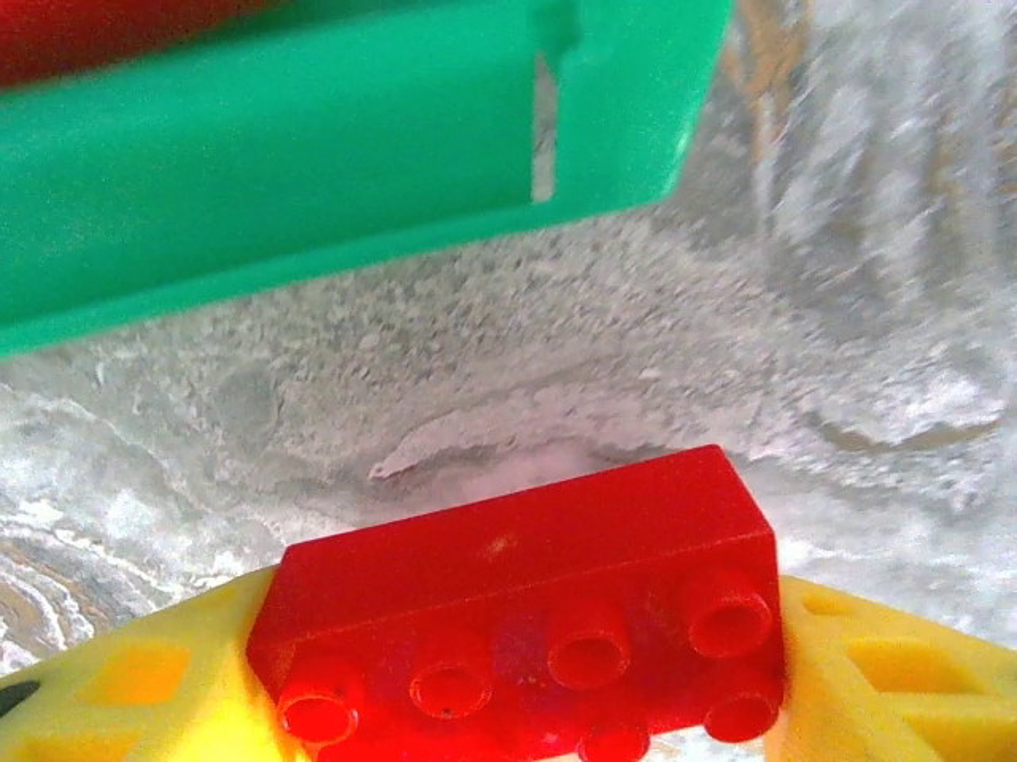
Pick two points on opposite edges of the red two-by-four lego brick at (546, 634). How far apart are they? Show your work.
Physical size ≈ 5.7 cm
Edge pixels: (272, 698), (775, 582)
Size in pixels = sqrt((775 - 272)^2 + (698 - 582)^2) = 516 px
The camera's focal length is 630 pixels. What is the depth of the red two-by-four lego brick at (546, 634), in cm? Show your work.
Distance from the camera = focal length * physical size / size in pixels = 630 * 5.7 / 516 = 7.0 cm
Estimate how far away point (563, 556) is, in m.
0.078
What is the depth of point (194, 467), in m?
0.106
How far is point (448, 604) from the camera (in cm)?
7.6
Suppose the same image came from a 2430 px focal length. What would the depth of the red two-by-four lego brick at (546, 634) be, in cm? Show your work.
Distance from the camera = focal length * physical size / size in pixels = 2430 * 5.7 / 516 = 26.8 cm
